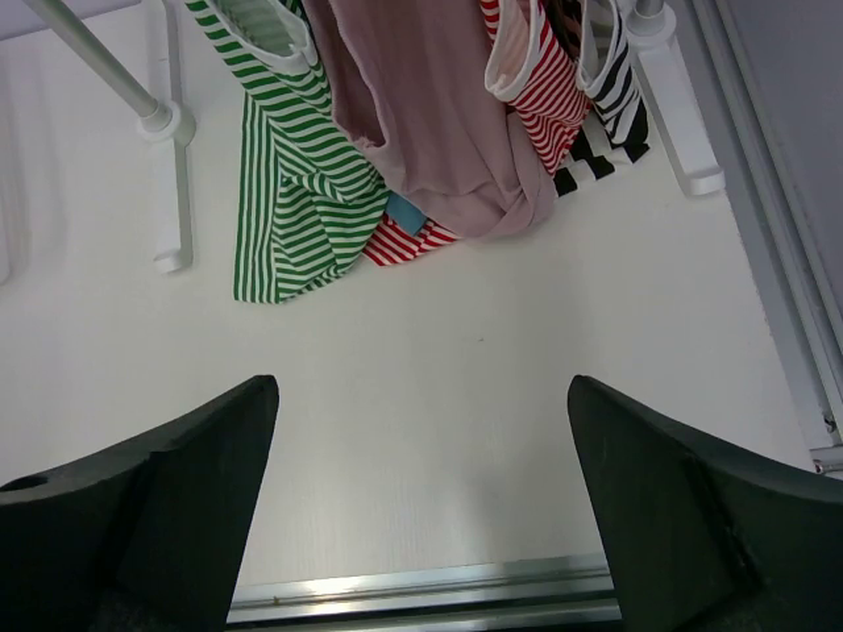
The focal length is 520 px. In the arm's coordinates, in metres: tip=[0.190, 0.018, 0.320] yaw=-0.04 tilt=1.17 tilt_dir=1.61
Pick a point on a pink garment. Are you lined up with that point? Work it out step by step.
Pink garment: at (405, 62)
Going straight down, the gripper lands at: (492, 447)
Error right in the picture ≈ -0.041 m
Error up in the picture ≈ 0.265 m
Picture right, in the arm's axes = (cos(yaw), sin(yaw)) = (cos(-0.04), sin(-0.04)) = (0.999, -0.040)
Picture up, in the arm's axes = (-sin(yaw), cos(yaw)) = (0.040, 0.999)
Move = error right · picture right + error up · picture up = -0.041 · (0.999, -0.040) + 0.265 · (0.040, 0.999) = (-0.030, 0.266) m
Target = tip + move = (0.190, 0.018) + (-0.030, 0.266) = (0.160, 0.284) m
Distance to move = √((-0.030)² + 0.266²) = 0.268 m
Lined up (within 0.02 m)? 0.268 ≥ 0.02, so no
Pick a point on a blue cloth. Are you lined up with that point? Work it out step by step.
Blue cloth: at (402, 211)
Going straight down, the gripper lands at: (492, 447)
Error right in the picture ≈ -0.068 m
Error up in the picture ≈ 0.204 m
Picture right, in the arm's axes = (cos(yaw), sin(yaw)) = (cos(-0.04), sin(-0.04)) = (0.999, -0.040)
Picture up, in the arm's axes = (-sin(yaw), cos(yaw)) = (0.040, 0.999)
Move = error right · picture right + error up · picture up = -0.068 · (0.999, -0.040) + 0.204 · (0.040, 0.999) = (-0.060, 0.207) m
Target = tip + move = (0.190, 0.018) + (-0.060, 0.207) = (0.130, 0.225) m
Distance to move = √((-0.060)² + 0.207²) = 0.216 m
Lined up (within 0.02 m)? 0.216 ≥ 0.02, so no
